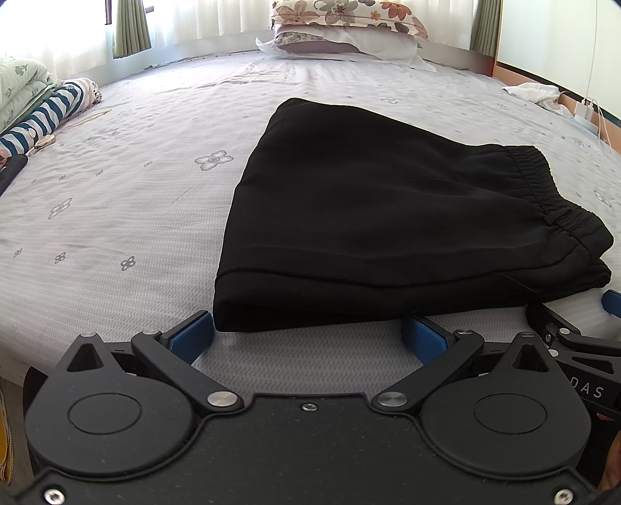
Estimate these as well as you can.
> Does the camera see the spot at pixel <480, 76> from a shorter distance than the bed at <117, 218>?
No.
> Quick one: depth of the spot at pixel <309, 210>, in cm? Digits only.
19.1
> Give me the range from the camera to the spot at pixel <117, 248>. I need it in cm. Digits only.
18.9
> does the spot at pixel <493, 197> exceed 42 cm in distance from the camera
No.
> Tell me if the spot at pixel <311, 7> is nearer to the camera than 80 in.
Yes.
